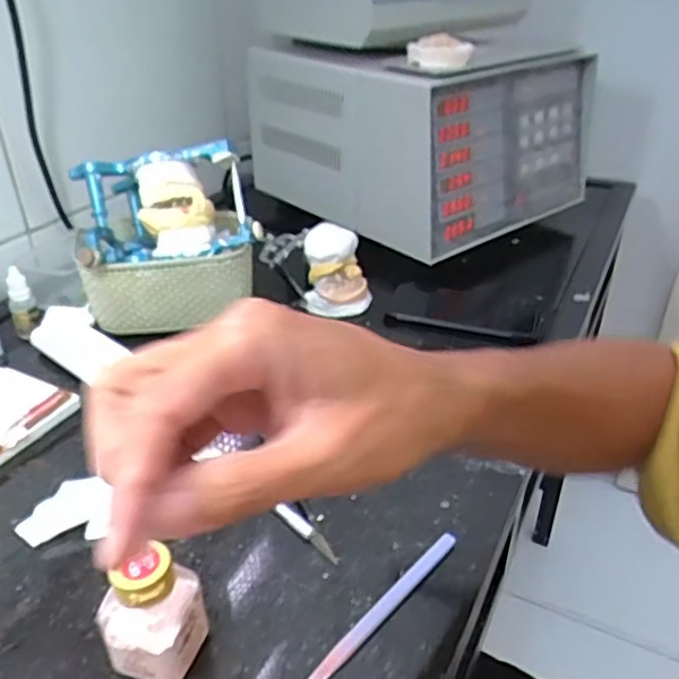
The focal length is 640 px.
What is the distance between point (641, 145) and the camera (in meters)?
1.105

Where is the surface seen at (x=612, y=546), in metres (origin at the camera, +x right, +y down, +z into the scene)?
(0.507, 0.383, 1.183)

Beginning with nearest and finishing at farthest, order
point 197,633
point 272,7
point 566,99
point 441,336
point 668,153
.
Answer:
point 197,633, point 441,336, point 566,99, point 272,7, point 668,153

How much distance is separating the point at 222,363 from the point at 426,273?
586 mm

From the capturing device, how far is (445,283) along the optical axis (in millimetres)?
755

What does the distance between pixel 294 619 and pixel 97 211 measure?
1.365 feet

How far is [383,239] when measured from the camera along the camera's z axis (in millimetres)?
790

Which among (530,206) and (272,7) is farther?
(272,7)

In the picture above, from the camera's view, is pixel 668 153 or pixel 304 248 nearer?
pixel 304 248

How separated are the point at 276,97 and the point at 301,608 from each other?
68.1 cm

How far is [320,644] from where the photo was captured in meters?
0.353

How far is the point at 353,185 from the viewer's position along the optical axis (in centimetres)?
78.1

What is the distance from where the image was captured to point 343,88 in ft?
2.507

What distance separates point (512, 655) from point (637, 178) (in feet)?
2.998

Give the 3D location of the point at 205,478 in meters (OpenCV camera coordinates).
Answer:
(-0.040, 0.042, 0.191)

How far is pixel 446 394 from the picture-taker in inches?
9.10

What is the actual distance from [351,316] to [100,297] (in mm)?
260

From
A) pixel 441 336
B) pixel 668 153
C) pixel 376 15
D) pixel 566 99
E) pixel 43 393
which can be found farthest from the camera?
pixel 668 153

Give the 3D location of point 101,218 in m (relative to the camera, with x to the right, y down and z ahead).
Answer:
(-0.220, -0.111, 0.589)

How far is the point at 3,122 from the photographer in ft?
2.262

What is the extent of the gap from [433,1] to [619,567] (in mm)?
1014

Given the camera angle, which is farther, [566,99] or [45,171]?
[566,99]

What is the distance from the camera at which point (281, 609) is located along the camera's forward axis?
0.371m
